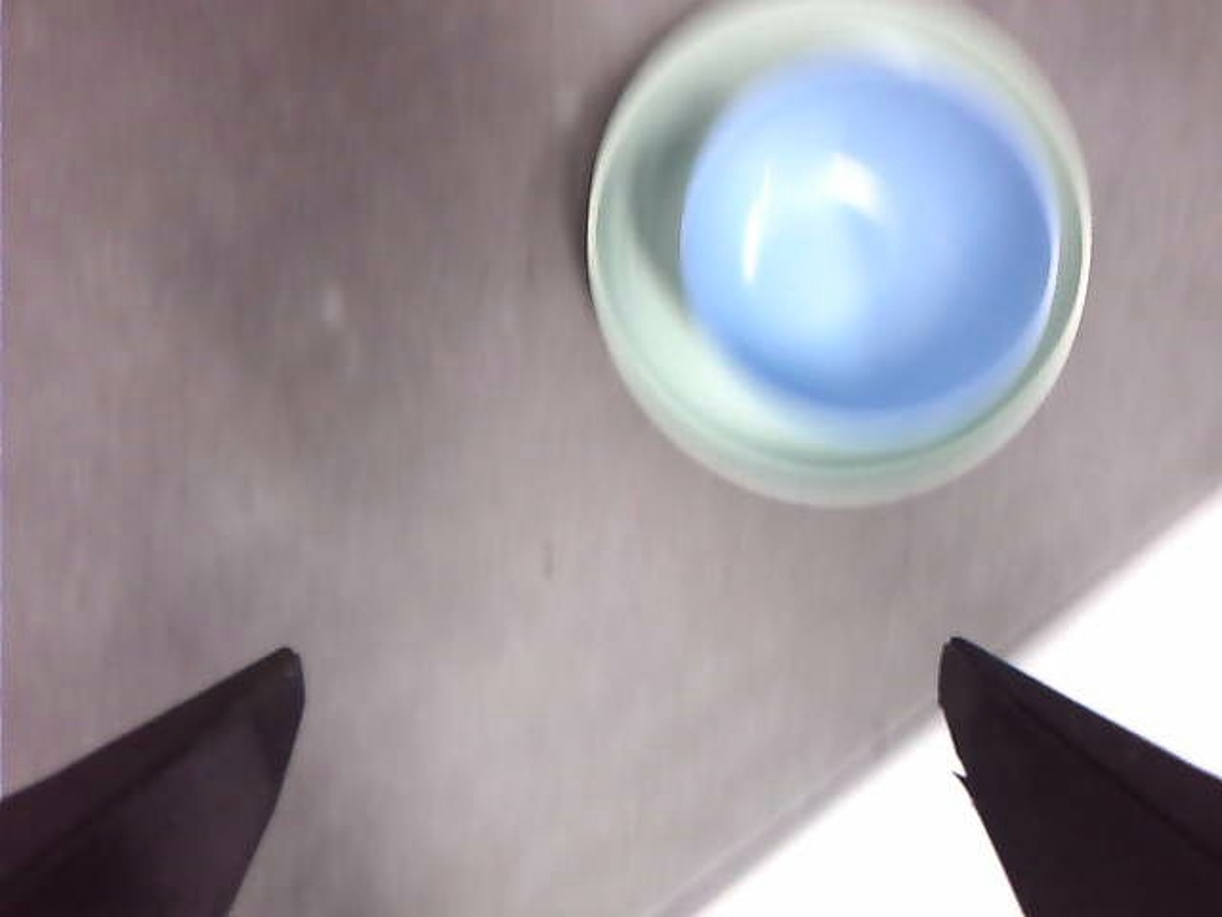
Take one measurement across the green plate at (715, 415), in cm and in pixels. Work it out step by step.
True size ~ 20.3 cm
Edges: (589, 253), (1089, 253)
Size in the image = 1089 - 589 = 500 px
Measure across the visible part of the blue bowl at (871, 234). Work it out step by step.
True size ~ 13.0 cm
Edges: (770, 391), (974, 92)
Size in the image = sqrt((974 - 770)**2 + (391 - 92)**2) = 362 px
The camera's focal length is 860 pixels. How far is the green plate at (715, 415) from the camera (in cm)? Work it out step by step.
Distance = focal length * true size / size in the image = 860 * 20.3 / 500 = 34.9 cm
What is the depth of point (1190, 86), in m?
0.375
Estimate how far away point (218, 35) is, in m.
0.342
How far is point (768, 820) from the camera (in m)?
0.371
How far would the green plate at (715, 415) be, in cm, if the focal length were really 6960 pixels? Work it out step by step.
Distance = focal length * true size / size in the image = 6960 * 20.3 / 500 = 282.6 cm
